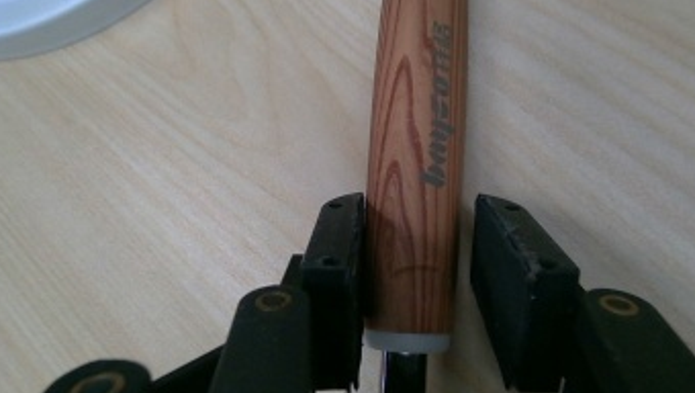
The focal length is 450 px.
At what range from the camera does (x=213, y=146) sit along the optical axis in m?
0.135

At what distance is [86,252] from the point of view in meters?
0.141

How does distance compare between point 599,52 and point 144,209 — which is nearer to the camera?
point 599,52

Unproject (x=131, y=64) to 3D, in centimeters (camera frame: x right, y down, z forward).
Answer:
(-6.8, -4.2, 14.5)

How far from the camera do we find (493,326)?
3.15 inches

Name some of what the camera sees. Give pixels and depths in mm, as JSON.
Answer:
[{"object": "wooden handle", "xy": [418, 105], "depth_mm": 89}]

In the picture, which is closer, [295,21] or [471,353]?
[471,353]

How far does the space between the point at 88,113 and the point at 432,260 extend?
122 millimetres

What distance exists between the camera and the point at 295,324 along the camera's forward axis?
64 mm

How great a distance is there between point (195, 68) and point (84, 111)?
1.58 inches

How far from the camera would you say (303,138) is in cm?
12.8

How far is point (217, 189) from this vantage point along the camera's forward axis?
0.133 m

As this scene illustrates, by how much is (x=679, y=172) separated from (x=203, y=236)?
0.127 m

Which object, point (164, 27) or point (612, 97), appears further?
point (164, 27)

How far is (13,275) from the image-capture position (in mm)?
146

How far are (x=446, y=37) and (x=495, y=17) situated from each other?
0.121 ft

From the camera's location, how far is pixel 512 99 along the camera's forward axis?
0.115 m

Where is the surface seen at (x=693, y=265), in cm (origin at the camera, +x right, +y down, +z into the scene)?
(8.2, 1.6, 9.9)
